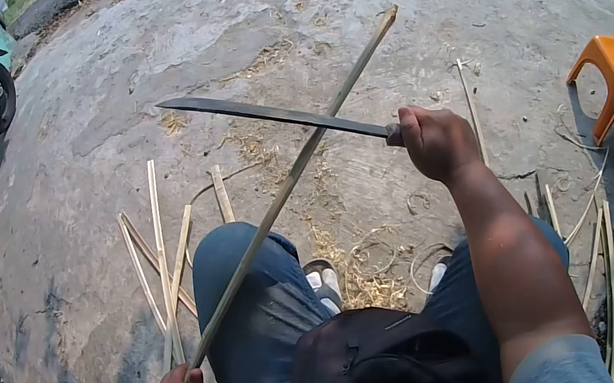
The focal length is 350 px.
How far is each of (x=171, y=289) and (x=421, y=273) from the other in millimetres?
639

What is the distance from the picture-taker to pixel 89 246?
951 mm

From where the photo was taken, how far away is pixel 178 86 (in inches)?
46.13

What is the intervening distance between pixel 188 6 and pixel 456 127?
1.54 m

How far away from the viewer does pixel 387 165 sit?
904 mm

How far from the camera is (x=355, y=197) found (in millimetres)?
887

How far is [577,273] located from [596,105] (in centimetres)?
58.0

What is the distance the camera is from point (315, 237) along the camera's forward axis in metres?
0.87

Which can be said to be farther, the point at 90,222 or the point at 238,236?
the point at 90,222

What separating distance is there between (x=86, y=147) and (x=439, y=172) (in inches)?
49.16

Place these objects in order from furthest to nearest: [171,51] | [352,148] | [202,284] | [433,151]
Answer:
[171,51] > [352,148] > [202,284] > [433,151]

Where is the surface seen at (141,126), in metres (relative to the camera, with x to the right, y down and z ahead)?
(-0.587, -0.229, 1.124)

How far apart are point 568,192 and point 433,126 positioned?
2.178 ft

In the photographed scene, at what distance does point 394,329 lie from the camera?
37.1 cm

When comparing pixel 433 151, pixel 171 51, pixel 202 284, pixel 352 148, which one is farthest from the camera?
pixel 171 51

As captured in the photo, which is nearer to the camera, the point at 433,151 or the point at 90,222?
the point at 433,151

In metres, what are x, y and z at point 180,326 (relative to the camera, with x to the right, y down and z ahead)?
(-0.329, 0.340, 0.808)

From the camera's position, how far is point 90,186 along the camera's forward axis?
1046mm

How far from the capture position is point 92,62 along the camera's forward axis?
1.40m

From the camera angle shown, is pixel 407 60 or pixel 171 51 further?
pixel 171 51

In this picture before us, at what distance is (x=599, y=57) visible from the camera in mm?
705

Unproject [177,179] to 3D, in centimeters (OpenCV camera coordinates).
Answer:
(-38.9, -3.8, 100.1)

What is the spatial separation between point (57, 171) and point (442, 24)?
5.039ft
